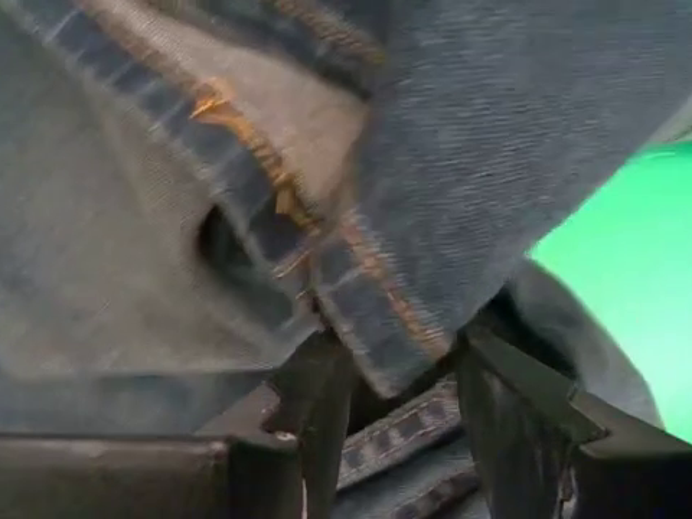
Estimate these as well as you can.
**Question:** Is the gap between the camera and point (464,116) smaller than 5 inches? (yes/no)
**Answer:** yes

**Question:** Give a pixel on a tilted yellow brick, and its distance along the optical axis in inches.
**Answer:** This image doesn't seem to have a tilted yellow brick in it.

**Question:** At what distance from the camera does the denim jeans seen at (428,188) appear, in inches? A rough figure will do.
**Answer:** Close to 4 inches.

